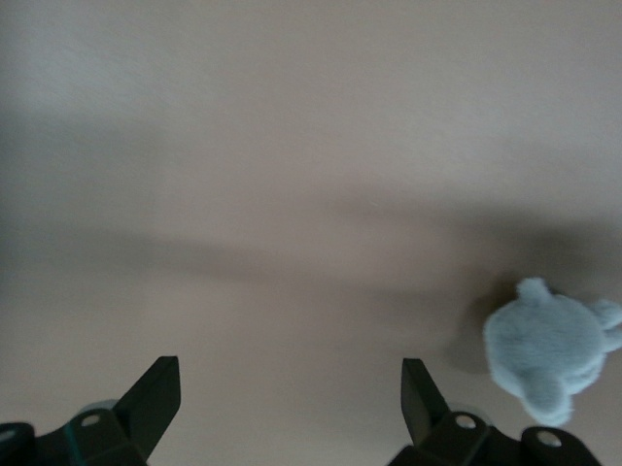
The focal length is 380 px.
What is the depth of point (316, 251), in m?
0.309
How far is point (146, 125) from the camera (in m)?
0.276
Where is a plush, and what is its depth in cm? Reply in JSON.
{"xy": [549, 342], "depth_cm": 27.4}
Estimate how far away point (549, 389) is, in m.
0.263
